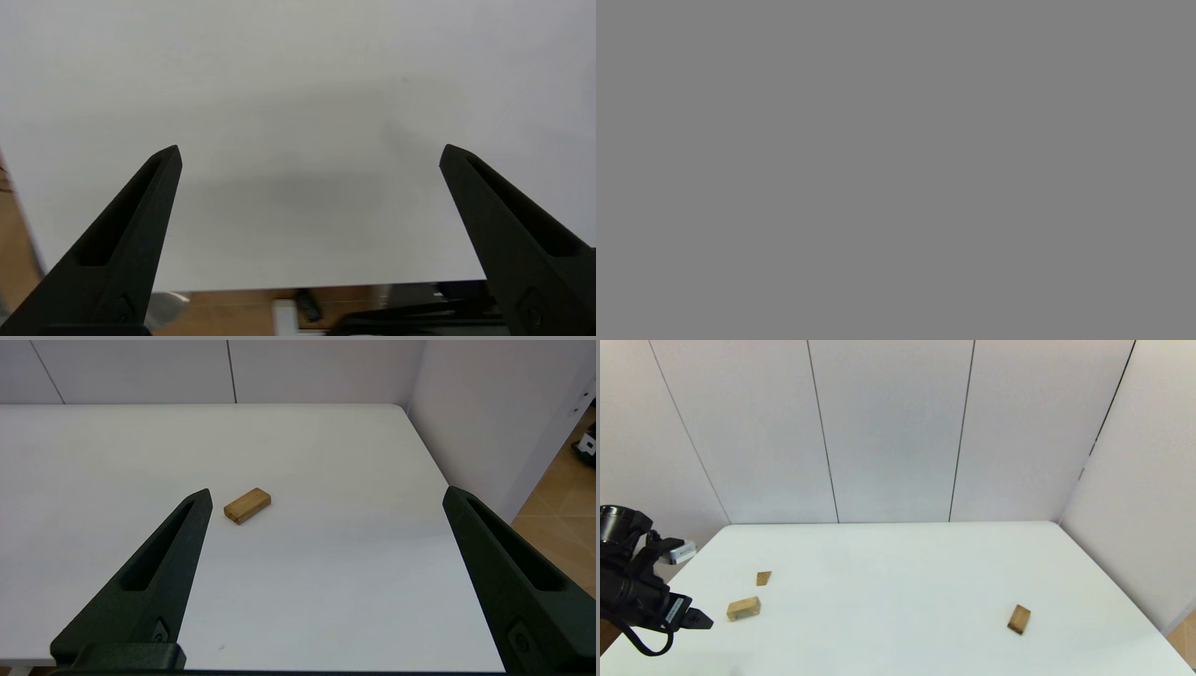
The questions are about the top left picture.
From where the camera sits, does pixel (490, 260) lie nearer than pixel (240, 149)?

Yes.

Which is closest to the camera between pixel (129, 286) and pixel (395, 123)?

pixel (129, 286)

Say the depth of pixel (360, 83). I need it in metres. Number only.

0.242

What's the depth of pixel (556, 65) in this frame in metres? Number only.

0.230

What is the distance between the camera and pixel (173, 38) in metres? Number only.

0.240

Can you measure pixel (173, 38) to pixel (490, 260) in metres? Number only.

0.232

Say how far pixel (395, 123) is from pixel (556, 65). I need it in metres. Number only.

0.109

